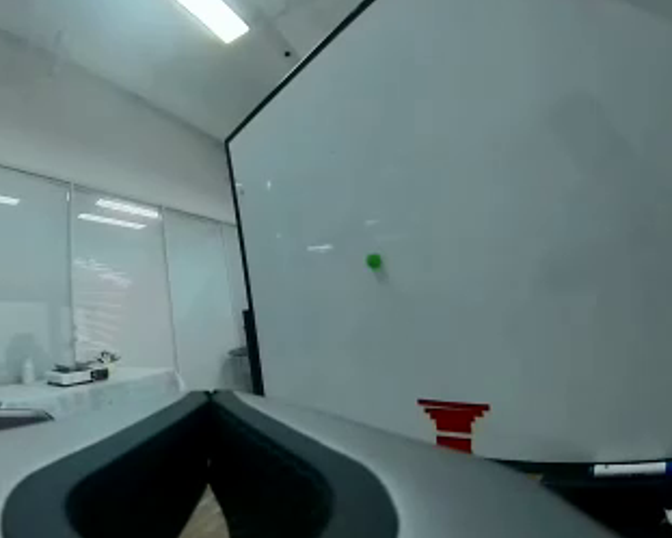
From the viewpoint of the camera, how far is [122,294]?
7.793 ft

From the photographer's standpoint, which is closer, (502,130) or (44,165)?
(502,130)

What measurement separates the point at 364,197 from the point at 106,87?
3103mm

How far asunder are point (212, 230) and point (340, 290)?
3.276 metres

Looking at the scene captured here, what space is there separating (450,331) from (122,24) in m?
2.874

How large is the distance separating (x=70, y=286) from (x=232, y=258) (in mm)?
2150

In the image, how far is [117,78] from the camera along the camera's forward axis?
2228 millimetres

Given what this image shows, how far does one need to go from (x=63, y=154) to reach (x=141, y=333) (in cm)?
173.6

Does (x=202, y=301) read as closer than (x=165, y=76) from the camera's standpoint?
No

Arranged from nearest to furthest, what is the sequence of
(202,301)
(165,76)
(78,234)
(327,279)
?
1. (327,279)
2. (78,234)
3. (165,76)
4. (202,301)

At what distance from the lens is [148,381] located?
76.56 inches

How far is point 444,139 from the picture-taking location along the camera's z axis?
0.561 metres

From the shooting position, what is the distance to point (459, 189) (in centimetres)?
55.6

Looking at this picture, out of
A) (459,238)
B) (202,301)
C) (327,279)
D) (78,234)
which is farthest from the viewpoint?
(202,301)

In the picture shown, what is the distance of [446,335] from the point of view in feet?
1.937

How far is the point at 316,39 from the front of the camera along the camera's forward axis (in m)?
2.445

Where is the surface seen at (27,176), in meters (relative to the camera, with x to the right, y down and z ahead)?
(-2.228, -0.674, 1.615)

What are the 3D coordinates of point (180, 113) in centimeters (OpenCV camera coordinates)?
(-160.8, -172.5, 303.1)

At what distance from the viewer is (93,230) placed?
2167 mm

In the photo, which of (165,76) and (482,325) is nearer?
(482,325)

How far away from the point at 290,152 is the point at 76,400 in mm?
1789

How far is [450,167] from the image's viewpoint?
0.562m

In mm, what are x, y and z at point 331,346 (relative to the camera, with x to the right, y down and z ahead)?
(-6, 176, 762)
